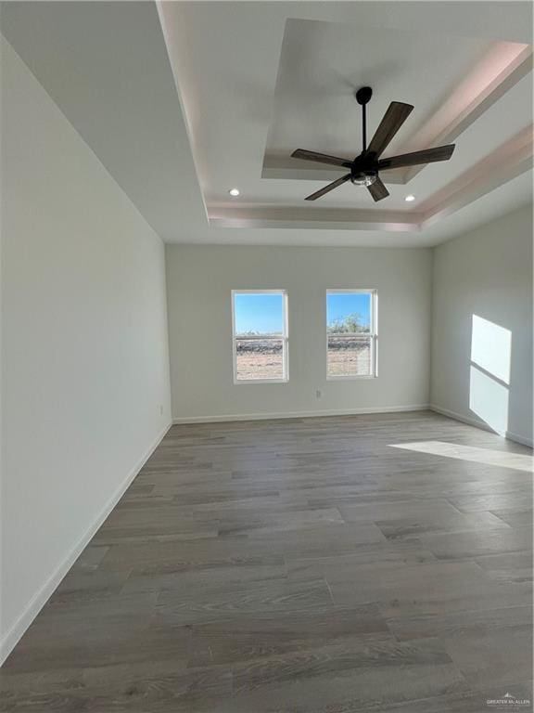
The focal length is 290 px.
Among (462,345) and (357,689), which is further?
(462,345)

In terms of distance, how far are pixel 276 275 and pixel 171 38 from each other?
3181 millimetres

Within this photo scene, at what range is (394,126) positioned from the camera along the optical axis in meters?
1.91

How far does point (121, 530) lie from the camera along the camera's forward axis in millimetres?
2051

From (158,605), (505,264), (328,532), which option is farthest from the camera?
(505,264)

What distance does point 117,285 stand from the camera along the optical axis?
2.51 metres

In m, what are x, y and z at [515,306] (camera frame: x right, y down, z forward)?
(2.99, -0.60, 3.54)

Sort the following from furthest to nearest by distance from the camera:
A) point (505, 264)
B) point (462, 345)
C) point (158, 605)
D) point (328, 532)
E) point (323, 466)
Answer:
point (462, 345) > point (505, 264) > point (323, 466) > point (328, 532) > point (158, 605)

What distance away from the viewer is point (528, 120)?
2322mm

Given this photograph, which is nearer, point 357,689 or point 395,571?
point 357,689

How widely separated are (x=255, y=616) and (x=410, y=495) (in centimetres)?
161

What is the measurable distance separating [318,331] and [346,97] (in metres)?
3.02

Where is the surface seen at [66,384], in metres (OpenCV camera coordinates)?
(-1.17, 0.16, 1.72)

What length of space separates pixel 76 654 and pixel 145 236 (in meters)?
3.50

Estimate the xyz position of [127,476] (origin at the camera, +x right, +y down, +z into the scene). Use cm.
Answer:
(-125, 108, 264)

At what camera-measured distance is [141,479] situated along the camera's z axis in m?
2.78

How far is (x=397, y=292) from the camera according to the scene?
490 centimetres

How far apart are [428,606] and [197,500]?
1664mm

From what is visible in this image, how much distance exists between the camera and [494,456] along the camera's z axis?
3.17 meters

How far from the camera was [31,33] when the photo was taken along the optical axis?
131 cm

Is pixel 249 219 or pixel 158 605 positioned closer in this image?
pixel 158 605

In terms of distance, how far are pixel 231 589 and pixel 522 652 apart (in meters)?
1.29

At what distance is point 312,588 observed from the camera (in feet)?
5.09
